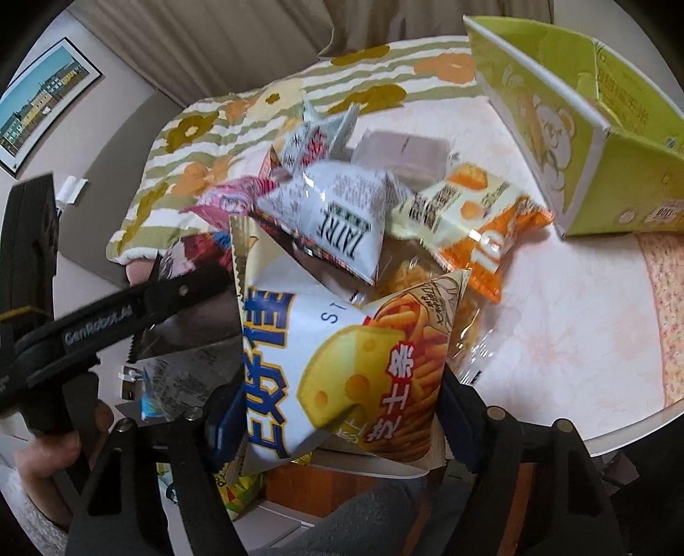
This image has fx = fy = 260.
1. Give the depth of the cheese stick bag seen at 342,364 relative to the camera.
Looks like 2.9 inches.
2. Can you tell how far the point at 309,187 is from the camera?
Maybe 6.9 inches.
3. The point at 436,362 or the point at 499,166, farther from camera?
Farther: the point at 499,166
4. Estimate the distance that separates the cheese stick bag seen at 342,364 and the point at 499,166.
It's about 10.4 inches.
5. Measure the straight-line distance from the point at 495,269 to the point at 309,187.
I'd say 5.4 inches.
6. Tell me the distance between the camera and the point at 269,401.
I'd estimate 3.0 inches.
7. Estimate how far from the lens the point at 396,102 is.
Its depth is about 22.7 inches.
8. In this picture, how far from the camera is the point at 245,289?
Maybe 3.2 inches.
